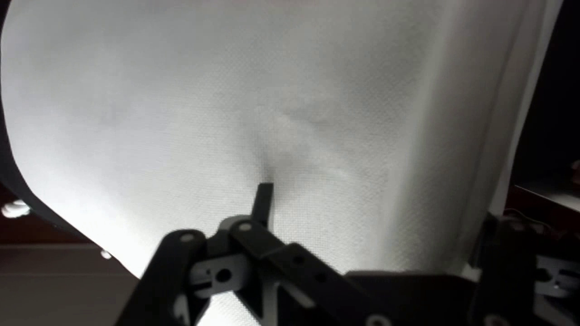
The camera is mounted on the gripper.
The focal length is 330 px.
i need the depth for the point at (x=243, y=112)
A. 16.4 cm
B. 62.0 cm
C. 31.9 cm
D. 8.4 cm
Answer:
A
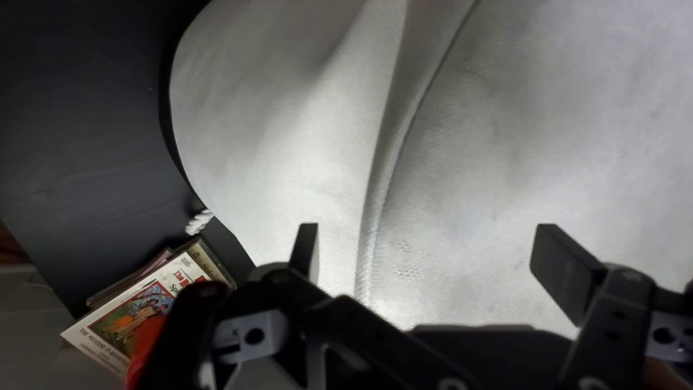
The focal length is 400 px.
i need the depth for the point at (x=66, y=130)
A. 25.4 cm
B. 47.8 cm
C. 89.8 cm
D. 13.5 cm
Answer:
B
